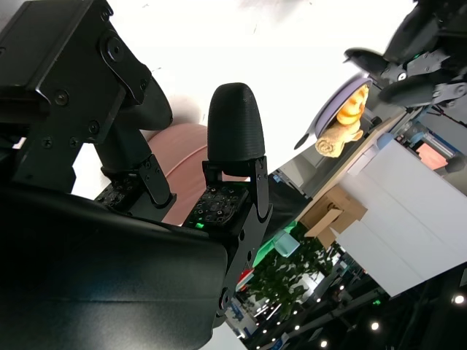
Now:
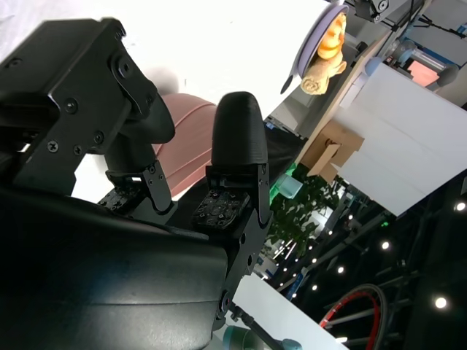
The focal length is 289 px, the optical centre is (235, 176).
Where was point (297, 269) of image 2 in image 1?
[277, 333]
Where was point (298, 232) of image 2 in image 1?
[286, 293]
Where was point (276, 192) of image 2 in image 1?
[272, 247]
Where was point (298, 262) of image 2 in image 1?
[280, 326]
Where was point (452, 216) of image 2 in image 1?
[449, 308]
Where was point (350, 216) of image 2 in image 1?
[341, 287]
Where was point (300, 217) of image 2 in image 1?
[290, 277]
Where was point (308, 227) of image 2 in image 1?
[296, 289]
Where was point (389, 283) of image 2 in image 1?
out of view
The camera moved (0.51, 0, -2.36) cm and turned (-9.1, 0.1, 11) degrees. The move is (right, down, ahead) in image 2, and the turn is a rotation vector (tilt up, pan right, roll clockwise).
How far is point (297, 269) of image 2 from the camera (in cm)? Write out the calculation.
In image 1: (277, 333)
Lens distortion: small
Corrected for the turn = (277, 333) rotated by (9.1, -0.1, -11) degrees = (297, 268)
Shift in y = 268 - 269 = -1 px, too small to triangulate
Depth: about 459.0 cm
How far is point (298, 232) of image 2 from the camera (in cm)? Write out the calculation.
In image 1: (286, 293)
Lens distortion: small
Corrected for the turn = (286, 293) rotated by (9.1, -0.1, -11) degrees = (299, 232)
Shift in x = 299 - 298 = 1 px, too small to triangulate
Depth: about 427.7 cm
